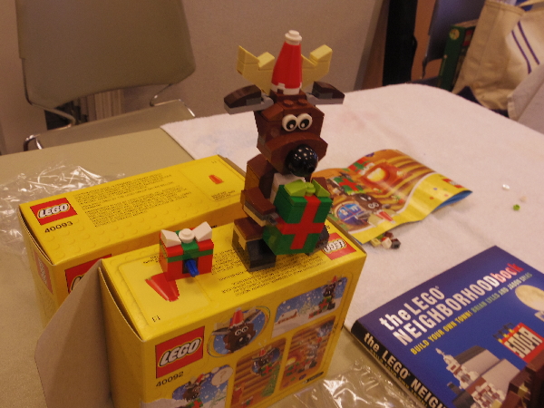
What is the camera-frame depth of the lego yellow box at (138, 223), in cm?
32.6
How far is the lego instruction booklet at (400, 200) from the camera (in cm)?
57.3
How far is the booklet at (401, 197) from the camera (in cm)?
57.3
